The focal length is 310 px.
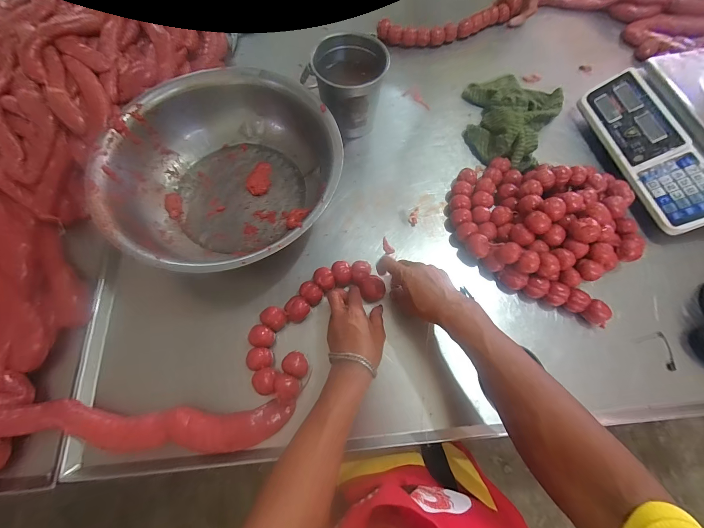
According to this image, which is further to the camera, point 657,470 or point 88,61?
point 657,470

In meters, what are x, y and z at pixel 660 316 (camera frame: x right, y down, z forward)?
(0.505, 0.086, 0.500)

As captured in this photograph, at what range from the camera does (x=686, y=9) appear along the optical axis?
691 mm

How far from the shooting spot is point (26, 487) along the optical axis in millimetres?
418

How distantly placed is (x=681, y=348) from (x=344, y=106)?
0.69 m

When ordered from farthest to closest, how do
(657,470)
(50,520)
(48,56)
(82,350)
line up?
(657,470) > (50,520) > (48,56) > (82,350)

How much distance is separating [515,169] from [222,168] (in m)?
0.56

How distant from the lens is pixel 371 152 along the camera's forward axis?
622 mm

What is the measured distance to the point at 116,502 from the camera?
1.05m

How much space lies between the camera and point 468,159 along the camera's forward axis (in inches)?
24.06

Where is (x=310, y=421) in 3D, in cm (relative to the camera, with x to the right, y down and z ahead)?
(-4.6, 17.7, 34.3)

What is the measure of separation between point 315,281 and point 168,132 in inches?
15.29

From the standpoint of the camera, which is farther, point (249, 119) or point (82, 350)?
point (249, 119)

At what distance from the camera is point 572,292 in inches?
18.93

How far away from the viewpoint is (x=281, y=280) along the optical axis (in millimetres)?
531

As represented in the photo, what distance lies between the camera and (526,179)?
1.824 ft

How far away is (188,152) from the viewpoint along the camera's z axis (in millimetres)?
590

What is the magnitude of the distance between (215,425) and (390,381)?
0.25 meters

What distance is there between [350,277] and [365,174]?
225 millimetres

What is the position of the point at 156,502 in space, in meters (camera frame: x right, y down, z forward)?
(-0.684, 0.835, 1.070)

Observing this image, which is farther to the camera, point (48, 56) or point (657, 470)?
point (657, 470)

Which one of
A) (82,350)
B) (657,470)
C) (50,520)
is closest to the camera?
(82,350)

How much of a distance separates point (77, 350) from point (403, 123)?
0.70 meters
